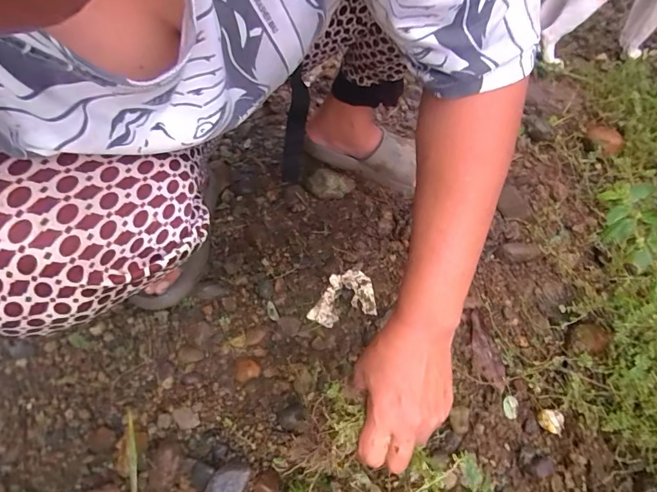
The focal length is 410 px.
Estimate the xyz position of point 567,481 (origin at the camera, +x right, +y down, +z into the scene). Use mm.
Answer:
(246, 243, 425)

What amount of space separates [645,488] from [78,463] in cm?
59.1

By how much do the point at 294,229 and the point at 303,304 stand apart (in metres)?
0.128

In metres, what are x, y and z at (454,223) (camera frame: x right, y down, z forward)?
(0.098, -0.017, 0.319)

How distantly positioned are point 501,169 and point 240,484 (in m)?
0.384

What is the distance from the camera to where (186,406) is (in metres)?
0.478

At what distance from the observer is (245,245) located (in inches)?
24.43

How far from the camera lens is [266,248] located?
0.611 meters

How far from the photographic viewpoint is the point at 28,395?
0.492 meters

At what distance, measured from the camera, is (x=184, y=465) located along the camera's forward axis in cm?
43.8

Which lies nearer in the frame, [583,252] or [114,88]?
[114,88]

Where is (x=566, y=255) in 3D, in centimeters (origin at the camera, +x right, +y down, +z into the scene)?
(33.5, 1.3, 58.0)

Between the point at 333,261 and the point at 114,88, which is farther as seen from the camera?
the point at 333,261

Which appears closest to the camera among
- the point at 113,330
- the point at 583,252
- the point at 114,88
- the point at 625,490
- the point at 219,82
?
the point at 114,88

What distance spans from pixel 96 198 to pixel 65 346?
0.389 m

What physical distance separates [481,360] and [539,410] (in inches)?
3.06

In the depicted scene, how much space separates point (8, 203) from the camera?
0.669 feet

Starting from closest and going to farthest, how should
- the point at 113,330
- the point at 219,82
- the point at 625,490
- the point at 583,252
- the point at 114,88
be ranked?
1. the point at 114,88
2. the point at 219,82
3. the point at 625,490
4. the point at 113,330
5. the point at 583,252

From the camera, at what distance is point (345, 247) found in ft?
1.950

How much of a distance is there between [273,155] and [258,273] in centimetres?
24.3

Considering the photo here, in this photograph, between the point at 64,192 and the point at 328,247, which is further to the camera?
the point at 328,247

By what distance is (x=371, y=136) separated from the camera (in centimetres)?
62.1

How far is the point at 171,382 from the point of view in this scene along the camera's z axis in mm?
496
